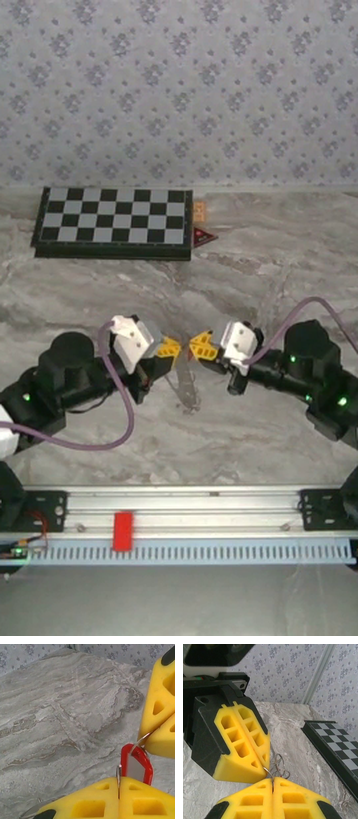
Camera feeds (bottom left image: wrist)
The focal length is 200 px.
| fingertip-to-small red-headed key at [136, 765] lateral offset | right: 0.9cm |
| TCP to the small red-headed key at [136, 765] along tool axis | 0.8cm |
